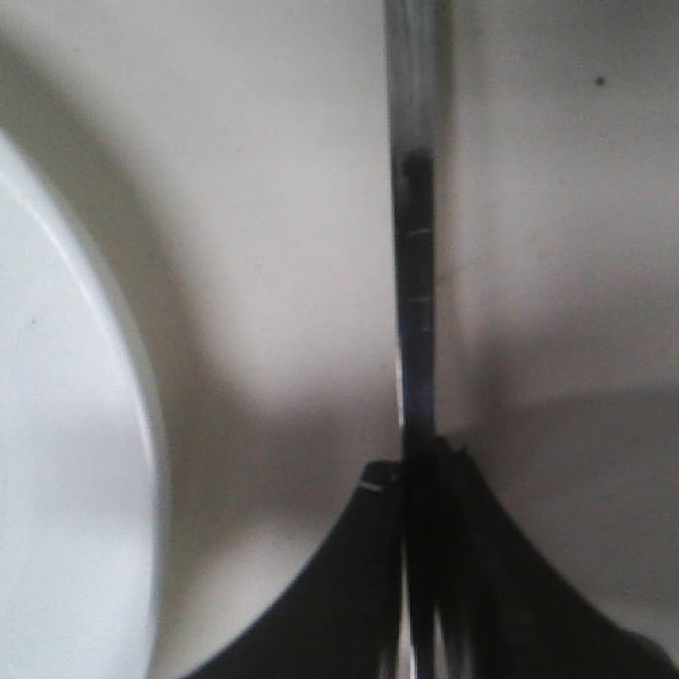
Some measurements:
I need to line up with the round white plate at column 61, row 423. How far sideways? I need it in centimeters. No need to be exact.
Left by 7 cm
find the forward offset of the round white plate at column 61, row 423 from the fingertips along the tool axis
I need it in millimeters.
About 12 mm
